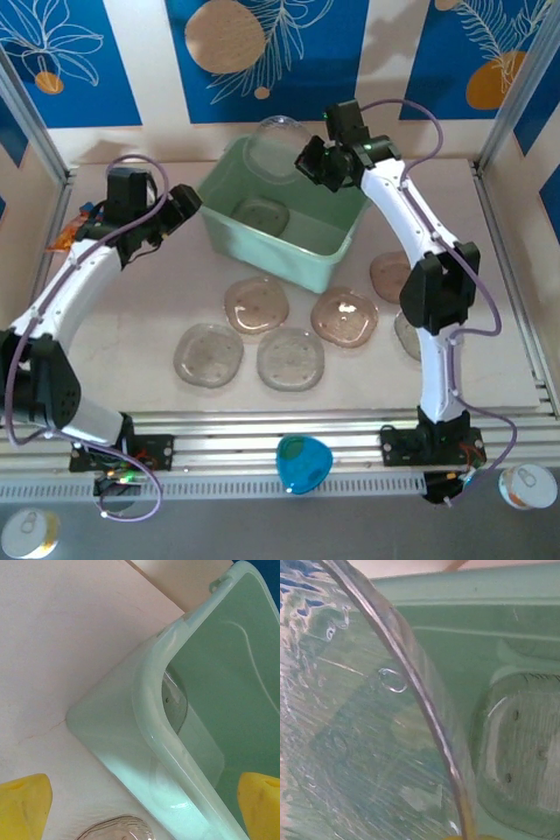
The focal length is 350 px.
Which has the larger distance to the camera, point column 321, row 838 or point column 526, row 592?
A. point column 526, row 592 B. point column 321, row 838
B.

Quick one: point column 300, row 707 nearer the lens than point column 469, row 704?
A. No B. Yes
B.

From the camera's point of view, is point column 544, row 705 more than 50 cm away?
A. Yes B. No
B.

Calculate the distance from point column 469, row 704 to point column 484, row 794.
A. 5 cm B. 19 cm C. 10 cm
C.

